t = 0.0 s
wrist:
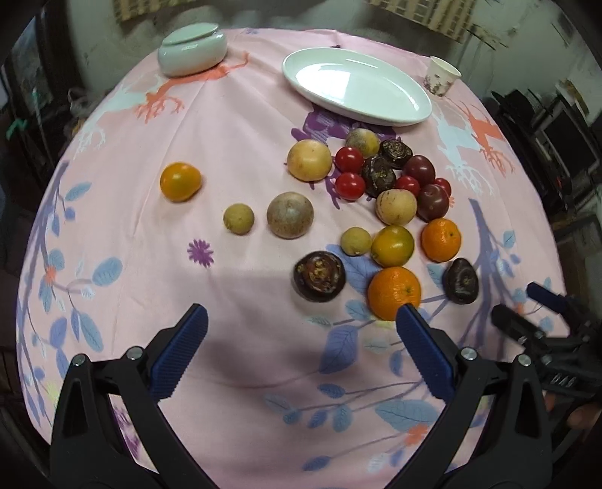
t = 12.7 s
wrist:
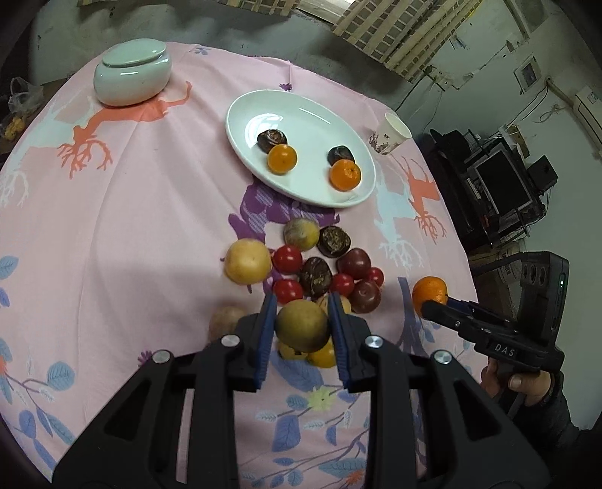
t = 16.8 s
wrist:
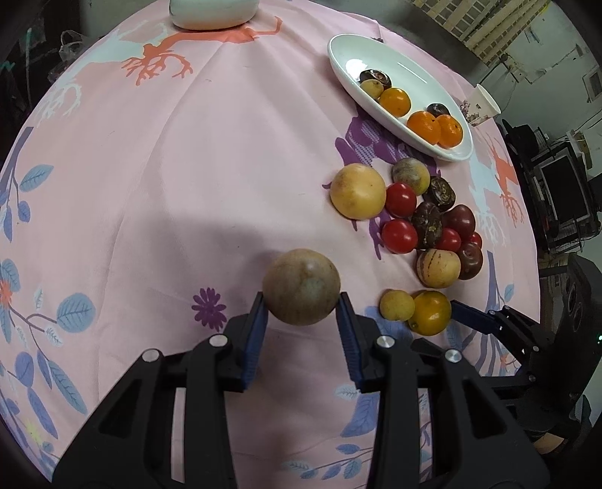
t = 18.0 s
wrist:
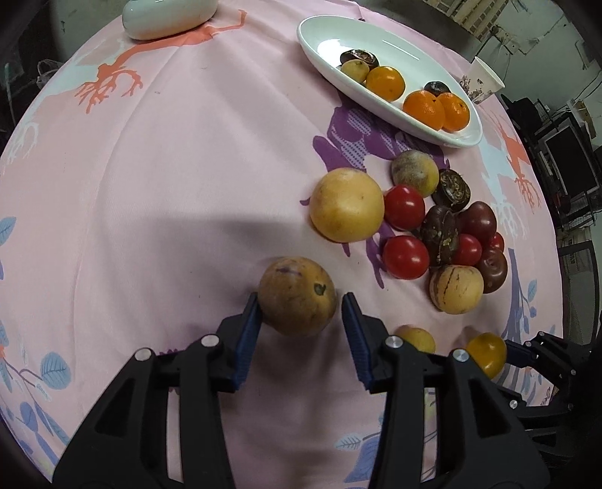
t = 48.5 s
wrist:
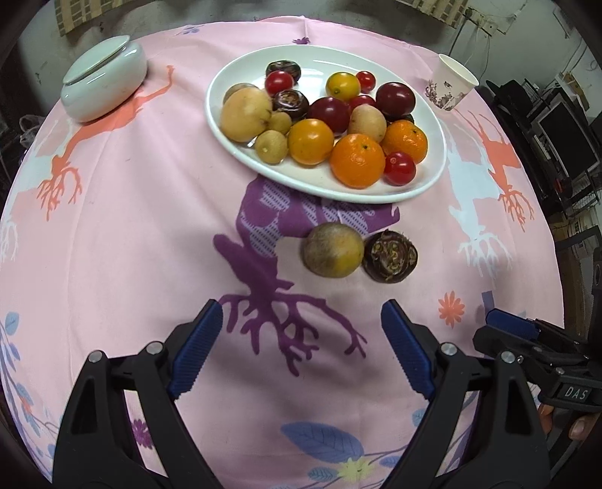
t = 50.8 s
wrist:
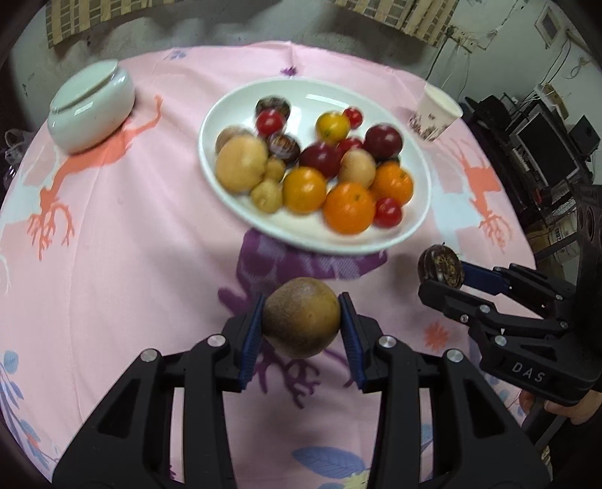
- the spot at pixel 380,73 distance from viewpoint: 383mm
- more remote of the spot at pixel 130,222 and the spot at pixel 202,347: The spot at pixel 130,222
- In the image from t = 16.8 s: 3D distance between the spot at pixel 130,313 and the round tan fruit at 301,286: 115mm
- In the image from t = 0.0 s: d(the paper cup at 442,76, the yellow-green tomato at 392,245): 408mm
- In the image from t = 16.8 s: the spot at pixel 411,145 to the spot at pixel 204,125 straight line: 213mm
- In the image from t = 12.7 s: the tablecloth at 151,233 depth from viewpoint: 198mm
